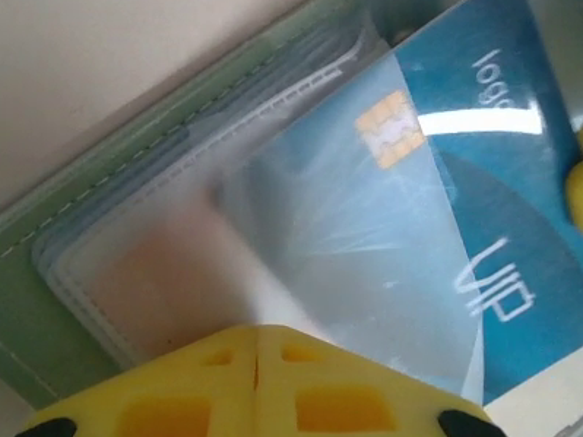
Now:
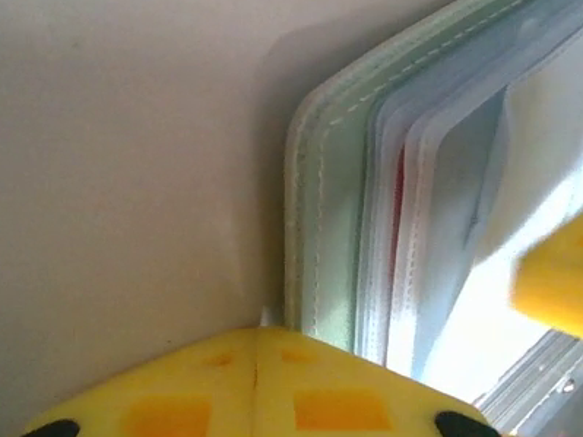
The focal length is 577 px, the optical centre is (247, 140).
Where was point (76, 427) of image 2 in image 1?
on the gripper
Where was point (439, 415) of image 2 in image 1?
on the gripper
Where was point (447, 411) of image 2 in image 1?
on the gripper
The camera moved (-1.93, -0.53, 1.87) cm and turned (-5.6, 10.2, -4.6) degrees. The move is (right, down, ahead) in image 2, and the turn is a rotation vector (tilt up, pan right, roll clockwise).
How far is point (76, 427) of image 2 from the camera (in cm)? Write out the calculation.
Same point in image 1: it moves with the camera, so can't triangulate
Estimated depth ≈ 6.2 cm
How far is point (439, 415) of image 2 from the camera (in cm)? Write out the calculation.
Same point in image 1: it moves with the camera, so can't triangulate
Estimated depth ≈ 6.3 cm
